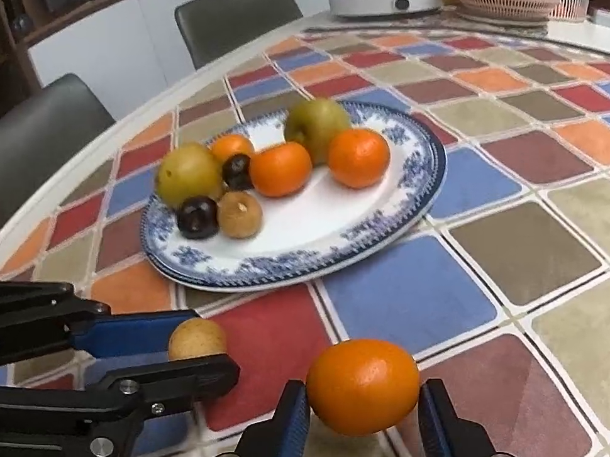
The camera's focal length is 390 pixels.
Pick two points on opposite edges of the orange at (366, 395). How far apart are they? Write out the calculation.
Physical size ≈ 3.0 cm
Endpoints: (348, 340), (378, 430)
Size in the image = √((378 - 348)² + (430 - 340)²) = 95 px
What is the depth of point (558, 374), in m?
0.15
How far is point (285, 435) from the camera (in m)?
0.09
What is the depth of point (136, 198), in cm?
28.9
